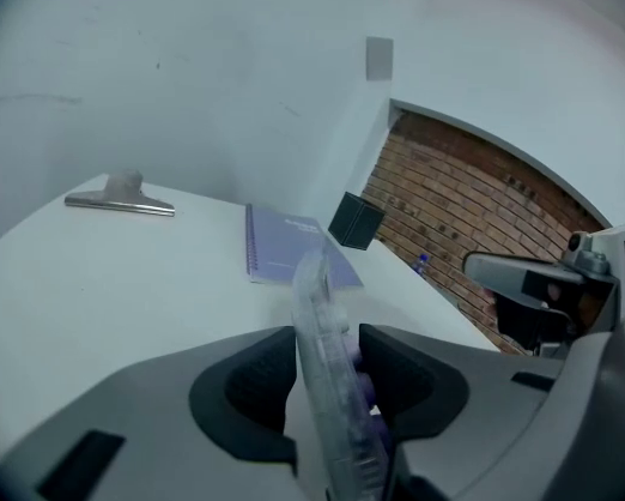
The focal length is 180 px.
estimated 3D distance, the spot at (x=299, y=197) to the spot at (x=451, y=251): 97.9 cm
farthest of the spot at (x=175, y=230) and the spot at (x=411, y=303): The spot at (x=411, y=303)
depth of the spot at (x=474, y=266): 12.5 cm
viewer distance to the spot at (x=299, y=197): 99.7 cm
the spot at (x=422, y=136) distance to camera: 90.3 cm
viewer distance to the spot at (x=451, y=251): 92.7 cm
